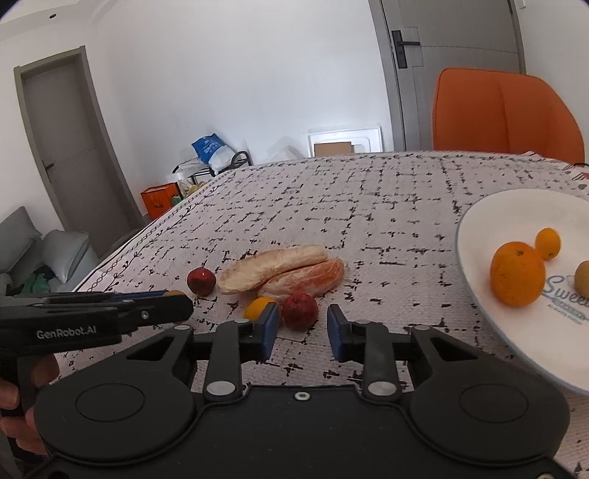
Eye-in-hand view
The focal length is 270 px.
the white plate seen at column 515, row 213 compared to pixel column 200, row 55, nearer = The white plate seen at column 515, row 213.
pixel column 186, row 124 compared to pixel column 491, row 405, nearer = Pixel column 491, row 405.
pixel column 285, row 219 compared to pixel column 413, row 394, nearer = Pixel column 413, row 394.
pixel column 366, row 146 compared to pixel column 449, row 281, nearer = Pixel column 449, row 281.
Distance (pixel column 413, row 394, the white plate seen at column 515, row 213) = 211 millimetres.
